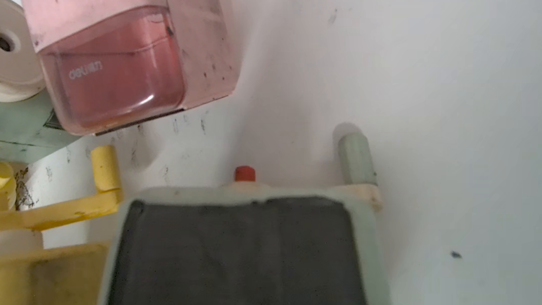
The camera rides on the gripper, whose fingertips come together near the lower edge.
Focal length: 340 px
Should the jaws be shifted right to match up with the pink sharpener?
Answer:
No.
would 20 millimetres of forward travel leave the gripper short of the pink sharpener
Answer:
Yes.
